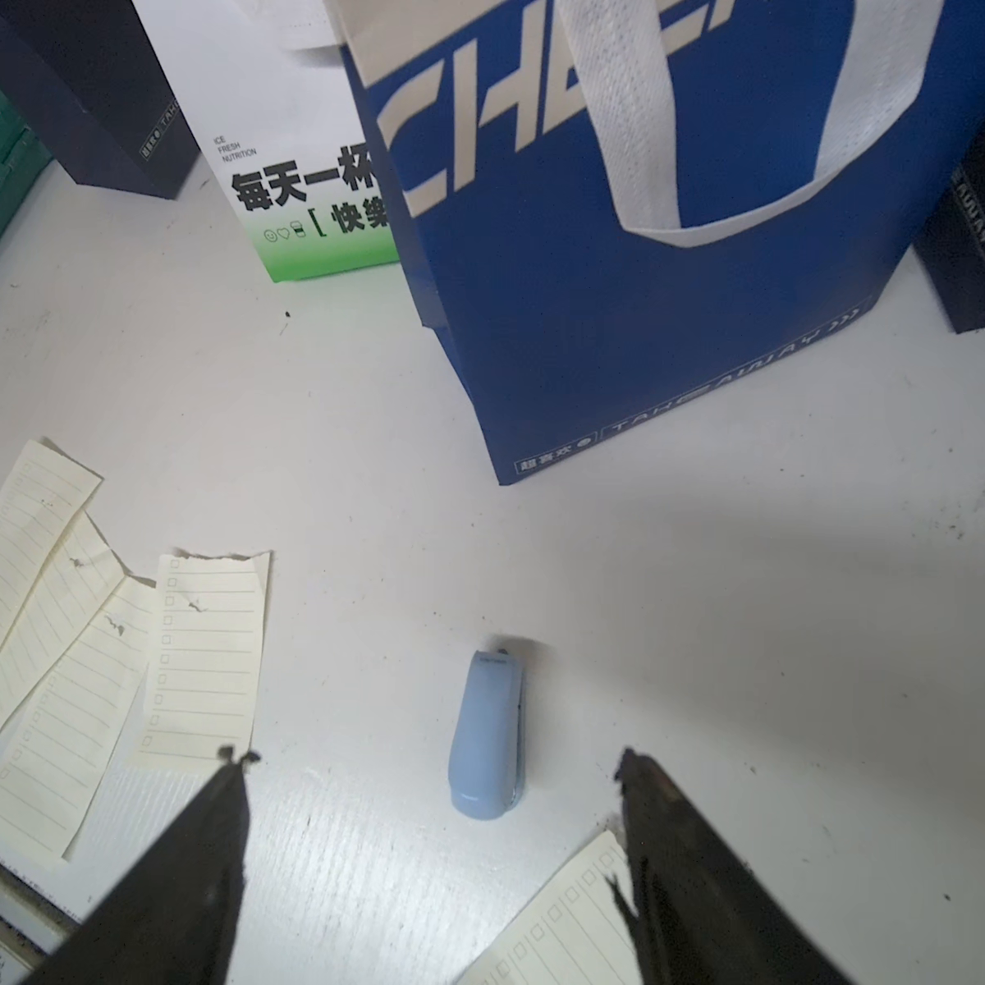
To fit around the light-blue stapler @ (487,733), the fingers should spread 2.9cm.
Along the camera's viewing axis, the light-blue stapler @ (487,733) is 22.7cm out.
